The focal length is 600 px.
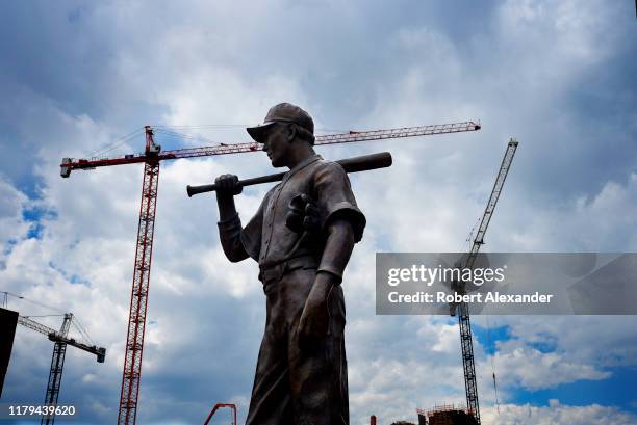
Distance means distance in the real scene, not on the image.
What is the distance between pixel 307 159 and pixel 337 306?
5.24ft

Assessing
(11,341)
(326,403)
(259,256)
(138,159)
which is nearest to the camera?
(326,403)

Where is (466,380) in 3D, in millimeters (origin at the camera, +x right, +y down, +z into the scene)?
(18680, 21236, 75500)

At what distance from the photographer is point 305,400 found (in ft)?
14.9

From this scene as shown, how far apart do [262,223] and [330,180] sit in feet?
3.05

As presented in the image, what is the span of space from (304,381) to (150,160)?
65902 mm

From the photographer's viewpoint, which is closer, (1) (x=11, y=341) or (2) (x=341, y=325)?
(2) (x=341, y=325)

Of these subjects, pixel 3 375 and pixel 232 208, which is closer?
pixel 232 208

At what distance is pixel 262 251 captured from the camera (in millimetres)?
5438

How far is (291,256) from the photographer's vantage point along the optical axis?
5.13m

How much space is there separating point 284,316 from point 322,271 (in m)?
0.56

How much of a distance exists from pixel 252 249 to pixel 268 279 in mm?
757

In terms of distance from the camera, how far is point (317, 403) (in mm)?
4500

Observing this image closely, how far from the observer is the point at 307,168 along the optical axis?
18.7 ft

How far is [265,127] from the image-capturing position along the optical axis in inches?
234

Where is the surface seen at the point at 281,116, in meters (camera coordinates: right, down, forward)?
(-0.37, -0.95, 5.93)

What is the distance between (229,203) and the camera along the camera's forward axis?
20.4 ft

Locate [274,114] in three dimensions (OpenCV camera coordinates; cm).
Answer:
(-44, -97, 596)

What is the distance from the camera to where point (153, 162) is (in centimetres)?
6731

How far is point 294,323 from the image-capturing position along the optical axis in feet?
15.9

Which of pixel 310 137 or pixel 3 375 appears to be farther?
pixel 3 375

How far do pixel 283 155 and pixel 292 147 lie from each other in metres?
0.12

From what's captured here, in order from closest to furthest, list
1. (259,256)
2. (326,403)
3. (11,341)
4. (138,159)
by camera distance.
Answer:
(326,403) → (259,256) → (11,341) → (138,159)
